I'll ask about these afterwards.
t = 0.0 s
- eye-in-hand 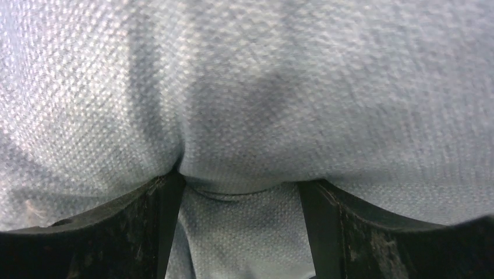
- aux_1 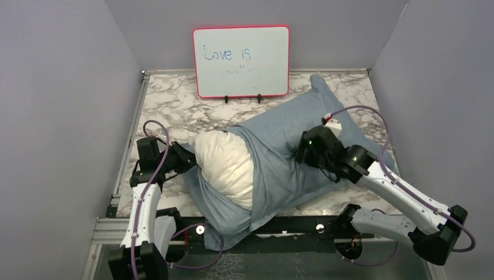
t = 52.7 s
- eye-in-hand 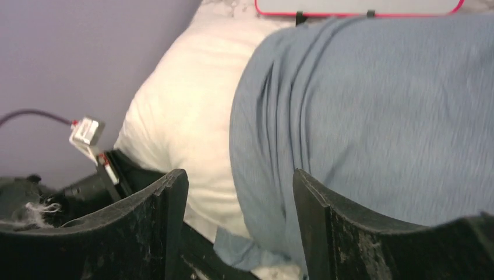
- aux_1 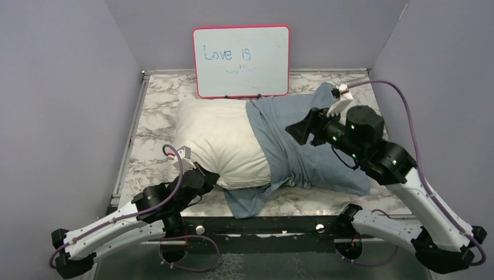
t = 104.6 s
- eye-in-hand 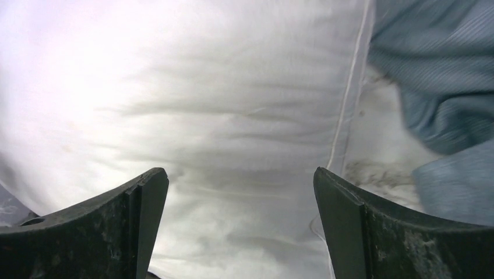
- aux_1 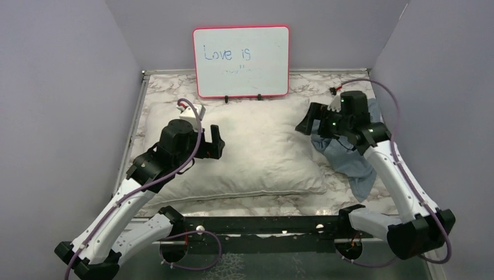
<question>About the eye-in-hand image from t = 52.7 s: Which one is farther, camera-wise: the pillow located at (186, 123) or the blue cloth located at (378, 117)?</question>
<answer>the pillow</answer>
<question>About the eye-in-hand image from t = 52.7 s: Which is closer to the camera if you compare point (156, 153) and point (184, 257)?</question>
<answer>point (156, 153)</answer>
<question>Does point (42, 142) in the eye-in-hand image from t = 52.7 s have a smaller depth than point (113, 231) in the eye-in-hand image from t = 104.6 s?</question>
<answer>no</answer>
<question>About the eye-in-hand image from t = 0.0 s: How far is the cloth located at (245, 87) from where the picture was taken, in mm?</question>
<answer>around 93mm</answer>
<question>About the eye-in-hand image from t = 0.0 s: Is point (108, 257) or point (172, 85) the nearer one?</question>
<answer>point (108, 257)</answer>
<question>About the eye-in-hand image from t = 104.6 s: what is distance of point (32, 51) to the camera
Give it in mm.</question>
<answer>around 214mm</answer>
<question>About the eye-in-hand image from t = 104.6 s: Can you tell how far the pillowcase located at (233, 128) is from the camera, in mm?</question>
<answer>around 174mm</answer>
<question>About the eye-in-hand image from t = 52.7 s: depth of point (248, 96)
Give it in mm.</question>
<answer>around 297mm</answer>
